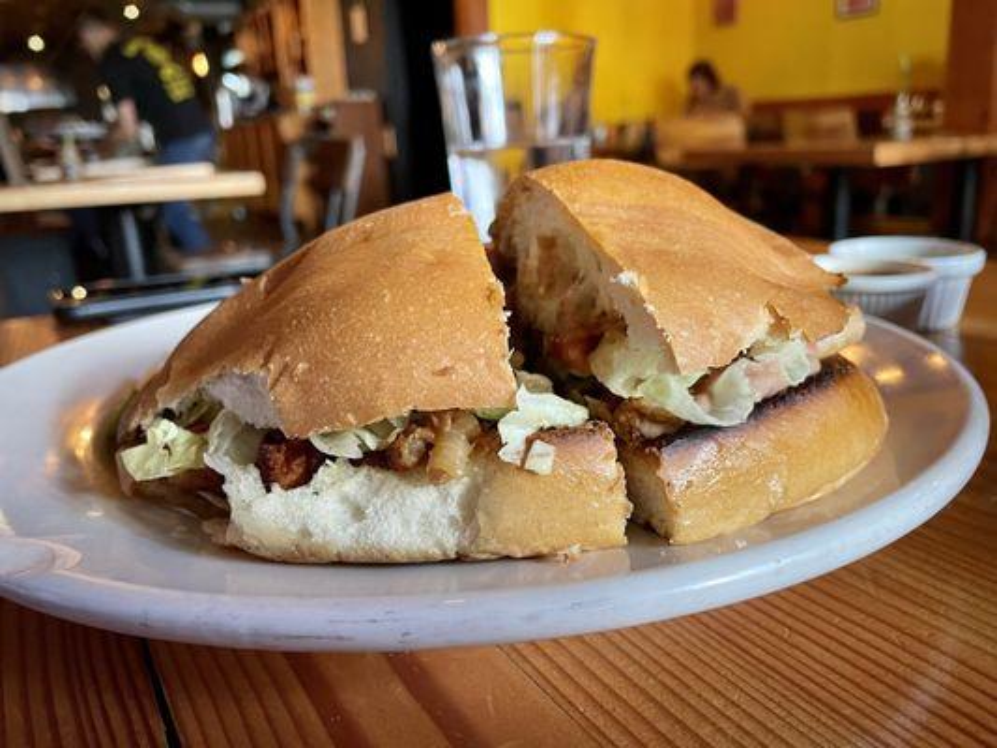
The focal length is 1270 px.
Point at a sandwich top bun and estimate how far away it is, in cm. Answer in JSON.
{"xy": [352, 330], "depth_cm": 28.7}
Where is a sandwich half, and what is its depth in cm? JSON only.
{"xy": [373, 412], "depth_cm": 27.8}
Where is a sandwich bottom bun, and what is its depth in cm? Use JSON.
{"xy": [434, 507], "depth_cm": 28.2}
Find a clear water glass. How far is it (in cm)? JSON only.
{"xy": [511, 109], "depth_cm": 59.5}
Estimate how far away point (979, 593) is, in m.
0.280
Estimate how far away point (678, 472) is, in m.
0.287
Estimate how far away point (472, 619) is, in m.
0.238
